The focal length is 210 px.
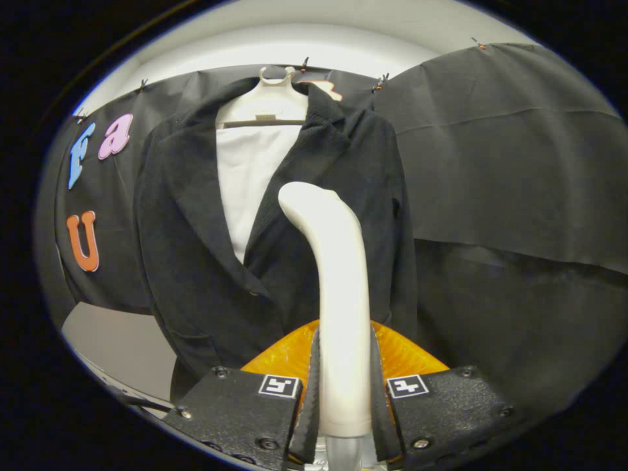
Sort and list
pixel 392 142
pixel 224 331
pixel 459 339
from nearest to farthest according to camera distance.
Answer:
pixel 224 331
pixel 392 142
pixel 459 339

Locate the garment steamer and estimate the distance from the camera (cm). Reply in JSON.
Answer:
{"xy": [340, 288], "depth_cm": 11.4}

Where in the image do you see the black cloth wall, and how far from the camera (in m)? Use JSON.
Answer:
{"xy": [513, 163], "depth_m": 0.270}

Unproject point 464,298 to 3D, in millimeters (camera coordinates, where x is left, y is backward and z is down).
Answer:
(-395, -433, 197)

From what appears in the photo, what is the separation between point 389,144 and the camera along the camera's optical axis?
0.888ft

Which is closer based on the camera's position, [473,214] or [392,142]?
[392,142]

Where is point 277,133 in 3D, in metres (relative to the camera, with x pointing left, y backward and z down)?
(0.053, -0.241, -0.151)

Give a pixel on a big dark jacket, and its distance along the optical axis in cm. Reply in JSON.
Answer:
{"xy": [271, 235], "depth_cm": 23.9}

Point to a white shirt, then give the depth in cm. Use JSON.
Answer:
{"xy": [248, 176], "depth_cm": 23.9}

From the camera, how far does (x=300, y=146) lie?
228 mm

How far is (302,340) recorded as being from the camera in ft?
0.358

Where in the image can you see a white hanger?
[264,98]

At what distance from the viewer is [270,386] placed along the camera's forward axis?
5.9 centimetres

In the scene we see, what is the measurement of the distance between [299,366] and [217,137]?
11.32 inches

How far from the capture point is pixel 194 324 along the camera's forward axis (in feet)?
0.742

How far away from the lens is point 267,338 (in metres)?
0.245

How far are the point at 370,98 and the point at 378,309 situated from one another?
3.354 ft

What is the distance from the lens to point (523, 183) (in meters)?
0.257

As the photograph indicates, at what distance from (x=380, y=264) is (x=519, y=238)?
13.43 inches

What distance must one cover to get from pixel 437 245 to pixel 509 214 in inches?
9.51

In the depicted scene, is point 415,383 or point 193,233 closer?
point 415,383

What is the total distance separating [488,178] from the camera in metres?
0.344
